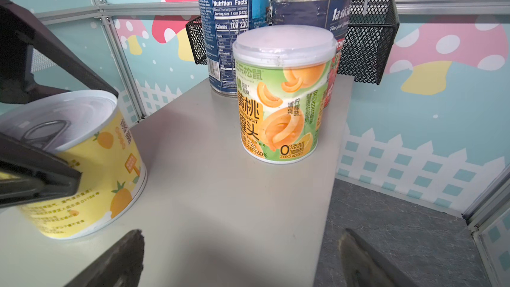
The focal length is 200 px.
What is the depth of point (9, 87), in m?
0.15
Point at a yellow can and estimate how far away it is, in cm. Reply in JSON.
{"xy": [74, 124], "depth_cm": 11.9}
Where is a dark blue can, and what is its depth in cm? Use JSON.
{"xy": [235, 7], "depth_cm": 20.7}
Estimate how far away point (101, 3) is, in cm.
72.1
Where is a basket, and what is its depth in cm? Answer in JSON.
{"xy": [364, 66], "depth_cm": 30.7}
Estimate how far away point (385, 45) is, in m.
0.28
